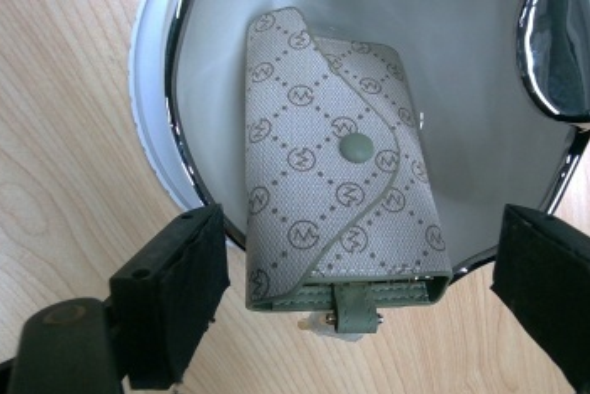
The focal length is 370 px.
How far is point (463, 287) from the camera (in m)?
0.260
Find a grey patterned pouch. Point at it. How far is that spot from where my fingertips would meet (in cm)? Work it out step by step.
Where the fingertips would meet: at (359, 223), depth ≈ 11.2 cm
Grey patterned pouch: at (347, 256), depth ≈ 10.4 cm
Forward = object depth - fingertip depth = 10.4 - 11.2 = -0.8 cm
Right of the fingertips ≈ -0.4 cm
Down from the fingertips ≈ 0.9 cm
Total distance = √(forward² + right² + down²) = √((-0.8)² + (-0.4)² + 0.9²) = 1.3 cm
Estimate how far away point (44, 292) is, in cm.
16.0
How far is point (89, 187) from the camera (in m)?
0.158
